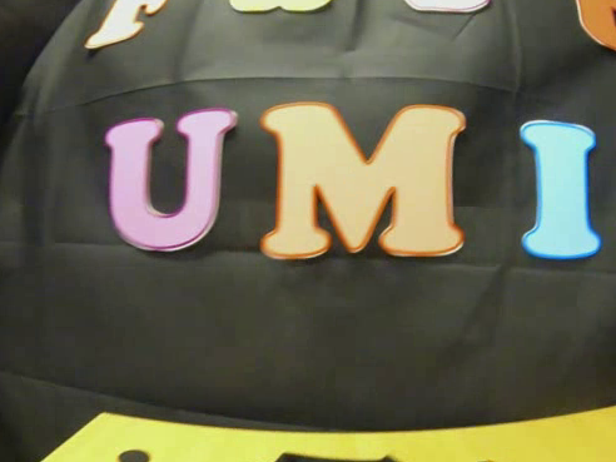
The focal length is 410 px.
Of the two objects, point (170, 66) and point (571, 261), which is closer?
point (571, 261)

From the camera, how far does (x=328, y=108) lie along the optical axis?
668mm

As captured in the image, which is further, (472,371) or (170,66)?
(170,66)

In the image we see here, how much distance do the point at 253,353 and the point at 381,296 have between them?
250 millimetres

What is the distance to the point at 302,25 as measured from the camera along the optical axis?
2.313ft

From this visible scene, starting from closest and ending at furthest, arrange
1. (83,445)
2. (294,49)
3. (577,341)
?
(83,445)
(577,341)
(294,49)

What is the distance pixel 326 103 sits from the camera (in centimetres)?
67.5

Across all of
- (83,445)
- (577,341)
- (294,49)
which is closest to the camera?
(83,445)

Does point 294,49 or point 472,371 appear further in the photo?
point 294,49

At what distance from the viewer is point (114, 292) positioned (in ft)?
2.299

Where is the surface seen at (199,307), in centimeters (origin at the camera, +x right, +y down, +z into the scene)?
(-19.6, 14.7, 67.4)

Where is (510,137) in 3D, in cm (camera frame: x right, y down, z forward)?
(34.7, -20.1, 61.9)

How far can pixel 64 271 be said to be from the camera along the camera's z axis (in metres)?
0.723

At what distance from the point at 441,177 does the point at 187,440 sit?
633mm

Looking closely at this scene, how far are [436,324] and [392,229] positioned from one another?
0.198 meters

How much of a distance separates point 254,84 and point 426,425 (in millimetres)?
782

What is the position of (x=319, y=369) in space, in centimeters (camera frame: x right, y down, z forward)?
(1.5, 26.8, 63.8)

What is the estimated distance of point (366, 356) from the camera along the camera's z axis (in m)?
0.632

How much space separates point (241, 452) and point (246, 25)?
2.873 ft

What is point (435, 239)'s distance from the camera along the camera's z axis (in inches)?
24.79

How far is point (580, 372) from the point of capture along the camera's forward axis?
542mm

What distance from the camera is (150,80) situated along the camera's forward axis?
74.2cm

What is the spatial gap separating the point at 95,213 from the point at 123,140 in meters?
0.172
